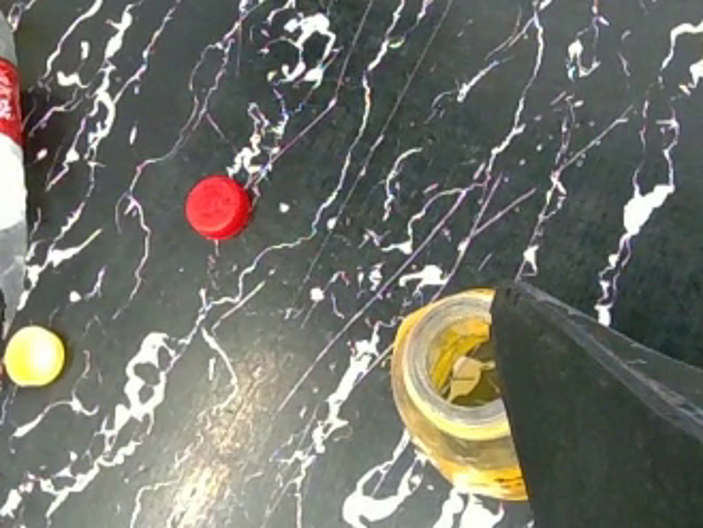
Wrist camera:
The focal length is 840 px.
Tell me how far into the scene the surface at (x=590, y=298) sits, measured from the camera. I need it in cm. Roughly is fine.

I'd estimate 39 cm.

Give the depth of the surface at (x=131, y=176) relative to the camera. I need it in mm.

It's 455 mm away.

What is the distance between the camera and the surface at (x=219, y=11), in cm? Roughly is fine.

47 cm or so.

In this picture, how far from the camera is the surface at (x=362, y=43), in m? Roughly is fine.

Approximately 0.44 m.

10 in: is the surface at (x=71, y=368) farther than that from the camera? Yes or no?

yes

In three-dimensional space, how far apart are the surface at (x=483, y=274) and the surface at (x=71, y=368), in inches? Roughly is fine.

~9 in

